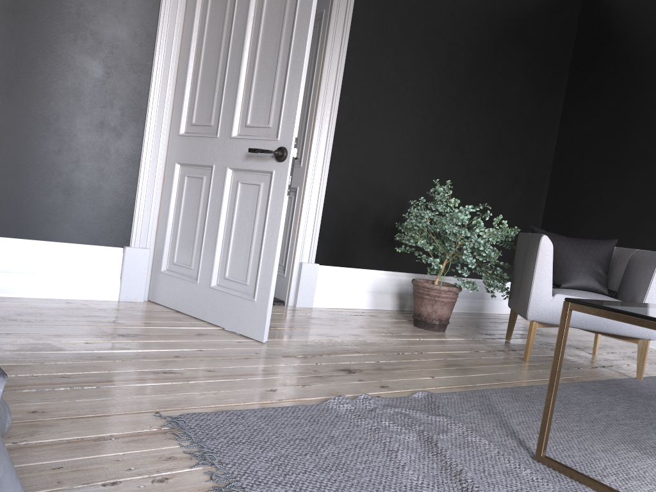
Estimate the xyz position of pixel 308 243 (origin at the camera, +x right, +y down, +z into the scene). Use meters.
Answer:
(-0.15, -0.10, 4.29)

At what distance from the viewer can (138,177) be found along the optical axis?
349cm

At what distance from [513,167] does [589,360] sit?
2292 mm

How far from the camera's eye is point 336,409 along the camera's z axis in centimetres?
211

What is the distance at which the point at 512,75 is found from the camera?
534 cm

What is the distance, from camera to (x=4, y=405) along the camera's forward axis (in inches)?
58.8

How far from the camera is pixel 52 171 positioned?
3.22 m

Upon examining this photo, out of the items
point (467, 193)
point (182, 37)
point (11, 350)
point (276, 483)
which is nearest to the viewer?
point (276, 483)

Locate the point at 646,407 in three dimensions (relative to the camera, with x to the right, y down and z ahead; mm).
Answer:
(1597, 752, 2852)

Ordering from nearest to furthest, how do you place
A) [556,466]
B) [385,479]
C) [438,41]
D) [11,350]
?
[385,479]
[556,466]
[11,350]
[438,41]

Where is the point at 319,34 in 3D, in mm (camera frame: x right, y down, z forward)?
(-65, -1689, 4301)

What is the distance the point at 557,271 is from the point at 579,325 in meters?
0.43

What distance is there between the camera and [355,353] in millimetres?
3082

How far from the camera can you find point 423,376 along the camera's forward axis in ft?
9.23

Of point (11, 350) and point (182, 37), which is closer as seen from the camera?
point (11, 350)

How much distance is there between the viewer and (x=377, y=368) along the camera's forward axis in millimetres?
2833

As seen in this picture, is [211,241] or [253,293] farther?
[211,241]

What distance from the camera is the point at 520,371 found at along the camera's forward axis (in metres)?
3.24

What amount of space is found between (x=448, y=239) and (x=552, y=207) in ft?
6.99

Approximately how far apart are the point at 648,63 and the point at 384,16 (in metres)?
2.62

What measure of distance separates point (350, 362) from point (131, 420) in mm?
1331

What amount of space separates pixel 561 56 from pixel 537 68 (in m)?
0.40

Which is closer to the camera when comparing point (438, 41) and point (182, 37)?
point (182, 37)
